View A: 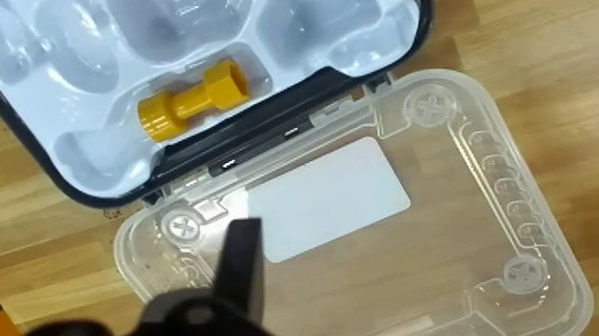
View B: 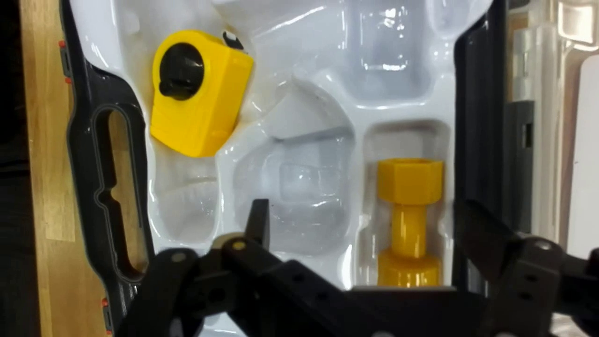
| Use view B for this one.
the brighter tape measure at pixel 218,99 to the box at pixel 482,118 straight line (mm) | 125 |
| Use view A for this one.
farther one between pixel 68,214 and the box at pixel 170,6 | pixel 68,214 |
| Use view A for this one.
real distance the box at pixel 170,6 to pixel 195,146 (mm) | 88 |
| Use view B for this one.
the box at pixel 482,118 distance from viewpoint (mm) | 161 |
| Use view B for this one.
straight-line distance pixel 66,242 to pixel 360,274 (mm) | 223 |
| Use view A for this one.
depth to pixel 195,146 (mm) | 460 |
